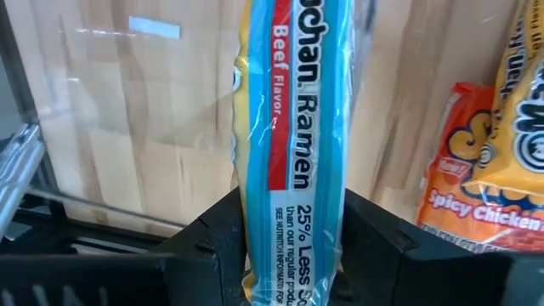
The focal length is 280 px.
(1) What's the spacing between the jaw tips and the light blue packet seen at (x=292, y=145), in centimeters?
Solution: Around 4.0 cm to the light blue packet seen at (x=292, y=145).
